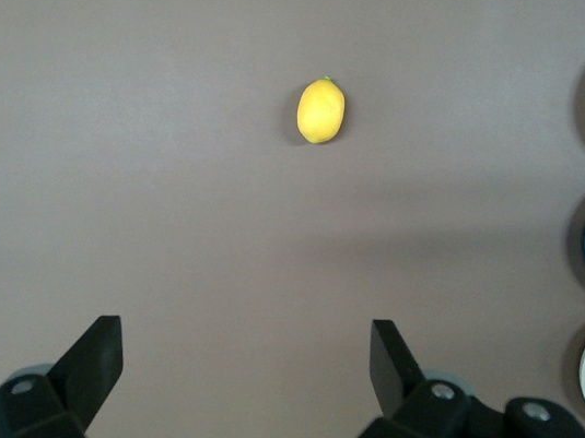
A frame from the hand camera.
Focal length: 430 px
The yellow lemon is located 0.436 m from the end effector's fingertips.
